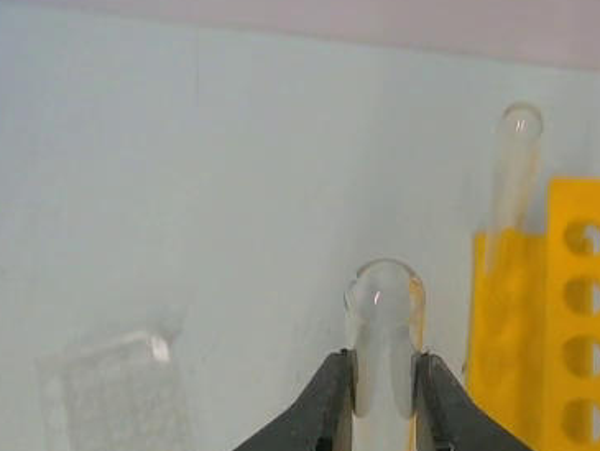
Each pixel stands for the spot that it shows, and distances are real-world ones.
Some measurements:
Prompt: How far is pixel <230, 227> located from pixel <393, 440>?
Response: ~31.6 centimeters

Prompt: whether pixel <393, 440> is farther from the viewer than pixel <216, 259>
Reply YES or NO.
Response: NO

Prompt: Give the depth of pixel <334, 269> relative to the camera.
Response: ~44.0 centimeters

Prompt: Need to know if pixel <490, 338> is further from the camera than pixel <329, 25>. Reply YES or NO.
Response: NO

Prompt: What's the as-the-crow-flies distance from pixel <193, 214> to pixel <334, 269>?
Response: ~11.5 centimeters

